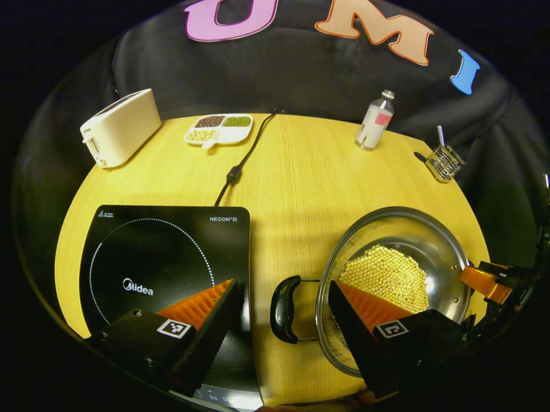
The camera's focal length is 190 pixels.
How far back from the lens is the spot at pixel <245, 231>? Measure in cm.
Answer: It's 20.9 centimeters away.
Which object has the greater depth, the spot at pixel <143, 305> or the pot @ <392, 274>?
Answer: The pot @ <392, 274> is the more distant one.
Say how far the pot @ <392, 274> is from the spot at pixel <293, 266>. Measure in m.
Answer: Roughly 0.152 meters.
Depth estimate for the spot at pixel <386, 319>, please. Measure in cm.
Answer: Its depth is about 7.4 centimeters.
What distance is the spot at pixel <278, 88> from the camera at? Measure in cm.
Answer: About 42.9 centimeters.
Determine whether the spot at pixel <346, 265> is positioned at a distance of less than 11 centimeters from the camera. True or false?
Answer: False
